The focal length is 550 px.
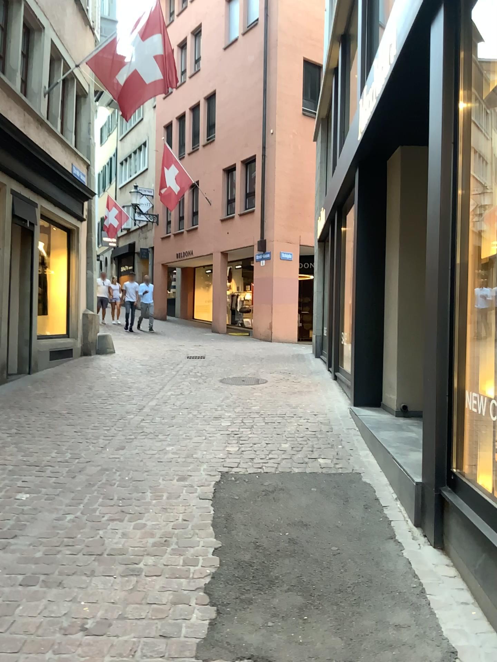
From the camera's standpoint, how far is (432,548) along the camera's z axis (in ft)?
8.89

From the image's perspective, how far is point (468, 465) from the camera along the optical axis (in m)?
2.71

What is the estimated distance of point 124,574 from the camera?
8.18 ft

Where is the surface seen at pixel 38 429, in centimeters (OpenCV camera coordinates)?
(-188, 95, 496)

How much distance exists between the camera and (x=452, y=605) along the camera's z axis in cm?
224

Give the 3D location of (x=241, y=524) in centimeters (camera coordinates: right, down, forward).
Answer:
(-4, 111, 304)

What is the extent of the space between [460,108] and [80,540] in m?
2.94

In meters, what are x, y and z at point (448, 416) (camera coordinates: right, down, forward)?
(1.01, 0.47, 2.78)

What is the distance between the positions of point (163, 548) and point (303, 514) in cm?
86

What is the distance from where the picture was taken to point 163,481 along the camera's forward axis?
12.2ft

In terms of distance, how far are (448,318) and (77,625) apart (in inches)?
85.2

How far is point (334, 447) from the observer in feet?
14.9

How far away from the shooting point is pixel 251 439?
475 centimetres

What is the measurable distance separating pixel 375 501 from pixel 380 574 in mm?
890

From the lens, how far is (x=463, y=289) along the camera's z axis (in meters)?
2.77

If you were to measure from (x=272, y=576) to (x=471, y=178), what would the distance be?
7.09 ft

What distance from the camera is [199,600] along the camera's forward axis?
7.49 feet
